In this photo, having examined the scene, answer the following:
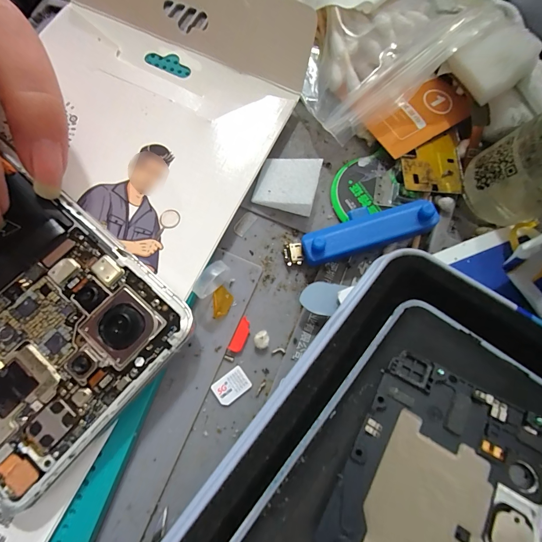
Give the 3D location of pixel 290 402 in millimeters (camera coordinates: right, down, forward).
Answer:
(5, 34, 75)

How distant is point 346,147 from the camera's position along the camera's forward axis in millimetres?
127

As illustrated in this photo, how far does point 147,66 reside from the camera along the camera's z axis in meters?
0.13

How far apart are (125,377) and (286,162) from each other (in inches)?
3.87

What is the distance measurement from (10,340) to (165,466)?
0.06 metres

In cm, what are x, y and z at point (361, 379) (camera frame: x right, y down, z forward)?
(2.6, 3.1, 8.3)

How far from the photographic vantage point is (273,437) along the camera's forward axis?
2.85 inches

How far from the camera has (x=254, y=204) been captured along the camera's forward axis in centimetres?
11.9

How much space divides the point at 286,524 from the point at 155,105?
0.15m

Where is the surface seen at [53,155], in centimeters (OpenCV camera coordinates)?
(-7.3, -3.9, 9.7)

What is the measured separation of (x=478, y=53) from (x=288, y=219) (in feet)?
0.33

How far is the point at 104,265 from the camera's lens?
0.10m

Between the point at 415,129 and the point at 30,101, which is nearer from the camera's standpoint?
the point at 30,101

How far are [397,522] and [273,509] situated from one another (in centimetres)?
3.0

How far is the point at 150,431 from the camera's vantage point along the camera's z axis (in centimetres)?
9.8

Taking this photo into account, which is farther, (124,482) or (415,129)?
(415,129)

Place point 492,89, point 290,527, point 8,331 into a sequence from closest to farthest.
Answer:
point 290,527
point 8,331
point 492,89

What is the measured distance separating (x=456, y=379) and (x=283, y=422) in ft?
0.16

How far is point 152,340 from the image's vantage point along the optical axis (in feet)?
0.30

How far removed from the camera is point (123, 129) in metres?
0.12

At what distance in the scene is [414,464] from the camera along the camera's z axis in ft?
0.24

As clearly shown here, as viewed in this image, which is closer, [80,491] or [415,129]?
[80,491]

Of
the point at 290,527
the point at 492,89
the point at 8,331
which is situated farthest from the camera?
the point at 492,89
